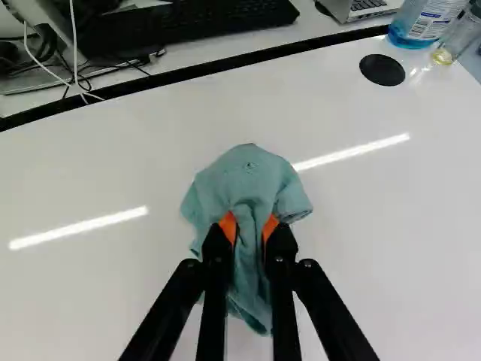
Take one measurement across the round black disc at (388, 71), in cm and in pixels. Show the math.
Actual span: about 8.9 cm
Edge pixels: (360, 62), (404, 77)
Span in the image = sqrt((404 - 360)^2 + (77 - 62)^2) = 46 px
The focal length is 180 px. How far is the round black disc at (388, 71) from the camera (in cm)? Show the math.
Depth = focal length * actual span / span in the image = 180 * 8.9 / 46 = 34.8 cm
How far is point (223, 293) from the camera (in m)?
0.101
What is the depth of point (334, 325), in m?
0.087
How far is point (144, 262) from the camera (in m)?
0.230
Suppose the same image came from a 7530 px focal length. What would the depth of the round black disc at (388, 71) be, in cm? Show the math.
Depth = focal length * actual span / span in the image = 7530 * 8.9 / 46 = 1456.9 cm
